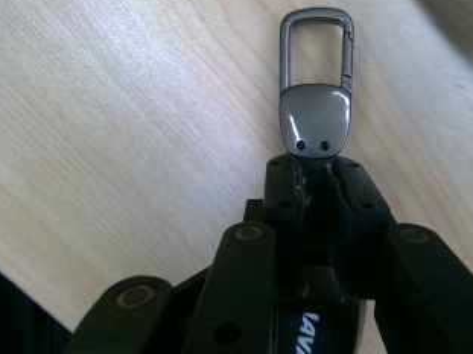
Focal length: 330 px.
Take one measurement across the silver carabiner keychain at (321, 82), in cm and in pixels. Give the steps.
Physical size: about 2.1 cm
Edges: (280, 82), (350, 82)
Size in pixels = 350 - 280 = 70 px
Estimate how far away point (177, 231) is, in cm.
12.4
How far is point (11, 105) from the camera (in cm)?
11.3
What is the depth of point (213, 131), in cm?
11.3
